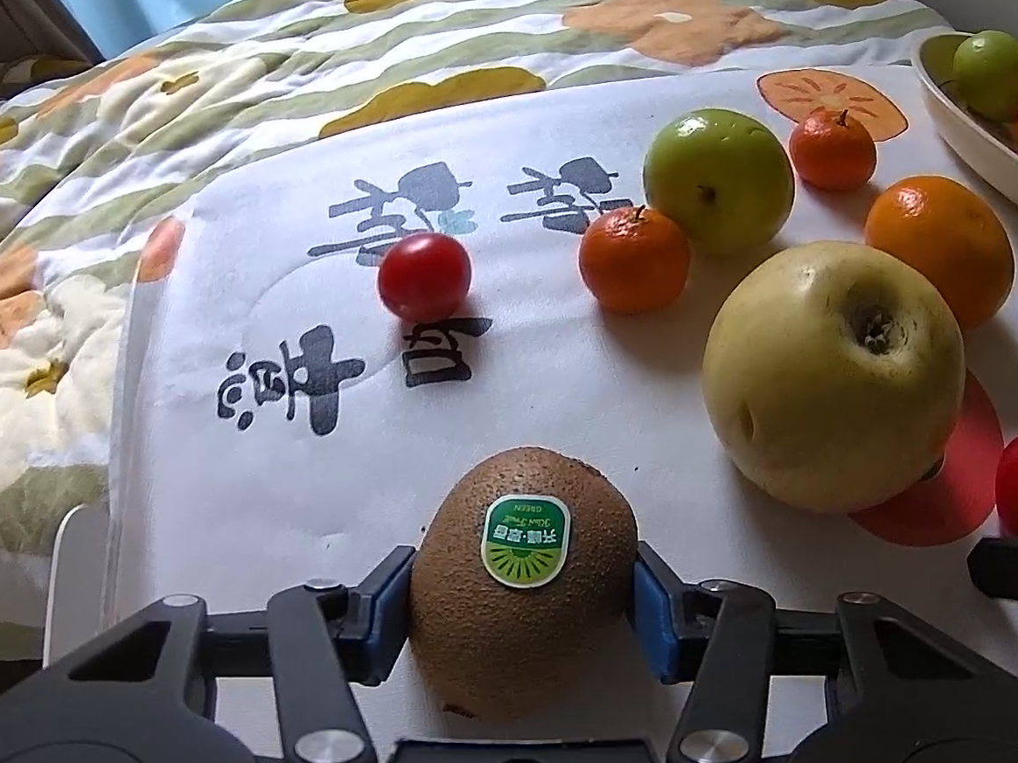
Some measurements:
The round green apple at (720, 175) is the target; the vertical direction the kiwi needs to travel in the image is up.
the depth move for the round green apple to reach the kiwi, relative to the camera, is closer
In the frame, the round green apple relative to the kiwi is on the right.
